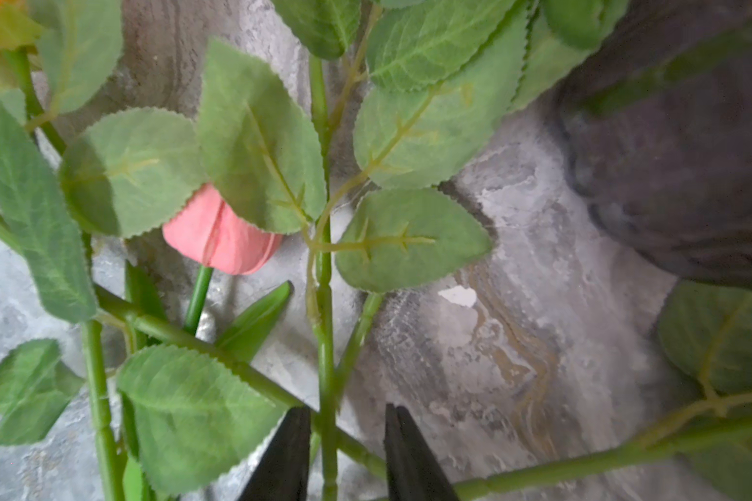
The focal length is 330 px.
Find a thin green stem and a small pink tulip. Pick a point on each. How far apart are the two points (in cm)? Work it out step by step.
Thin green stem: at (532, 475), depth ≈ 11.1 cm
Small pink tulip: at (208, 234), depth ≈ 9.1 cm
Gap in the image plane ≈ 12.7 cm
Depth gap = 11.1 − 9.1 = 2.0 cm
Distance = √(gap in the image plane² + depth gap²) = √(12.7² + 2.0²) = 12.9 cm
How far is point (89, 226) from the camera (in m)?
0.093
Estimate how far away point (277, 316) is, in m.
0.119
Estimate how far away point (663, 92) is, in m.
0.077
